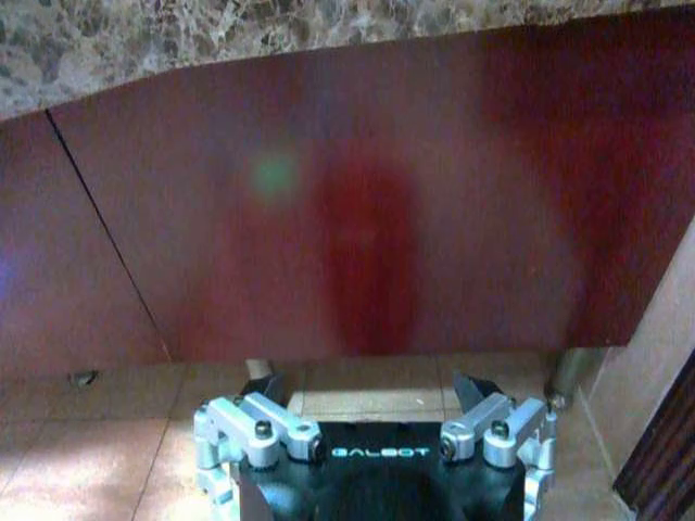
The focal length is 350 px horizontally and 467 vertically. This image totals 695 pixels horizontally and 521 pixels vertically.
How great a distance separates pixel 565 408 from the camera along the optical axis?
0.735 metres

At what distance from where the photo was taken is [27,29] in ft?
0.975

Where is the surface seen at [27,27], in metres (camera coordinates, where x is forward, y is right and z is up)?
(0.297, -0.273, 0.152)

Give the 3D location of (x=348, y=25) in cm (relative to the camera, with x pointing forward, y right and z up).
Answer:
(31.1, -0.2, 16.0)

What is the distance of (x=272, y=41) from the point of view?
316 mm

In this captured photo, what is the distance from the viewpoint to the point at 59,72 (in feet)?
1.006

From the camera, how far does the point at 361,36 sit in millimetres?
315

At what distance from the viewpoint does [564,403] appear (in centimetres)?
73.3

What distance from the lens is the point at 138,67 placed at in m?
0.320

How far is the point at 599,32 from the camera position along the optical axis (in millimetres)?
326

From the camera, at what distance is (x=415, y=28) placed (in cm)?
30.9
